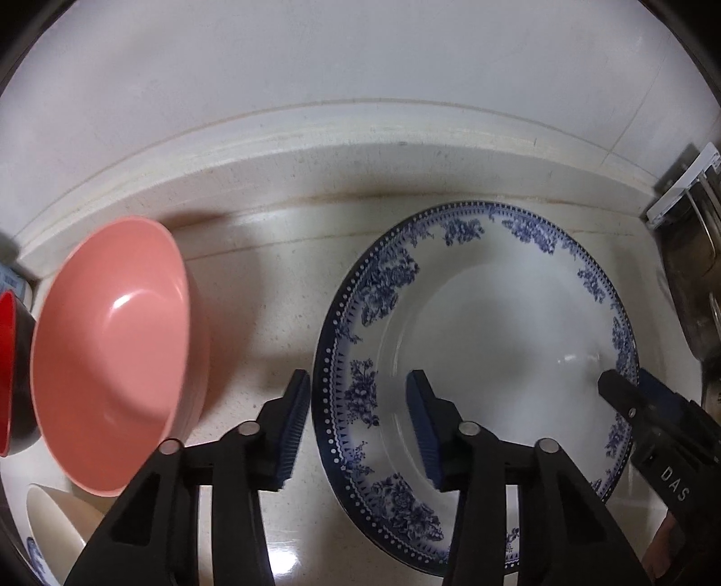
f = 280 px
[request] Find the distance between the surface at (464, 310) and the camera.
[1] 6.8 centimetres [2] 14.2 centimetres
[reply] 2
[request] How far into the scene is the surface at (362, 302), counting from the camera?
[1] 12.7 centimetres [2] 1.3 centimetres [3] 2.7 centimetres [4] 5.9 centimetres
[reply] 1
[request] Quick one: depth of the surface at (535, 409)?
[1] 12.2 centimetres [2] 6.1 centimetres
[reply] 1
[request] How far is it from the surface at (392, 368) over to the surface at (490, 110)?
[1] 32.8 centimetres [2] 15.9 centimetres
[reply] 2
[request] i need the depth for the surface at (392, 368)
[1] 12.8 centimetres [2] 40.2 centimetres [3] 18.7 centimetres [4] 27.4 centimetres
[reply] 1
